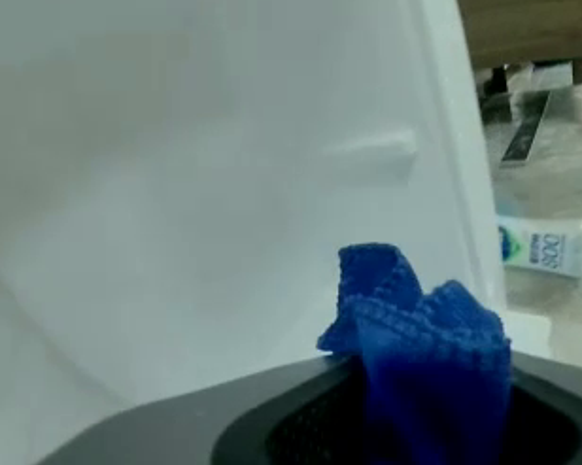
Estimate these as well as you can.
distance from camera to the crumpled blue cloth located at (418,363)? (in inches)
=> About 2.9 inches
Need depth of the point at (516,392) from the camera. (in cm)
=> About 5.8 centimeters
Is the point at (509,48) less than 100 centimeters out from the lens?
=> Yes
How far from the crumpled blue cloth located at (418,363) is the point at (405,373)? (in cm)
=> About 0.6 centimeters
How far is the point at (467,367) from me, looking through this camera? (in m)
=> About 0.065 meters
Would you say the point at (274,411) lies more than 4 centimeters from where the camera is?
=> Yes
